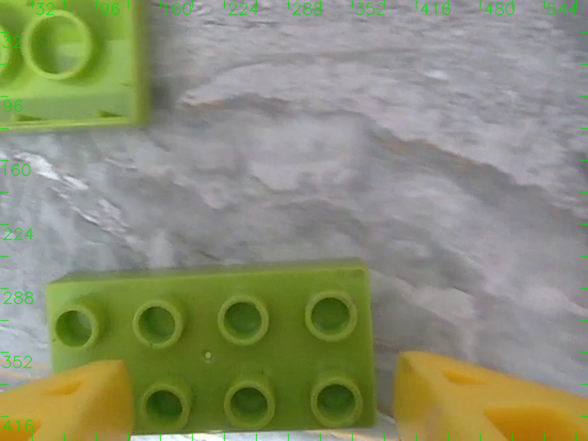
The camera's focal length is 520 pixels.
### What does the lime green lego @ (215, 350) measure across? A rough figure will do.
30 mm

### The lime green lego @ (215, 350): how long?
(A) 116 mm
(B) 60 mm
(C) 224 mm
B

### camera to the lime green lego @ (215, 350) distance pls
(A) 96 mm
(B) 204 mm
A

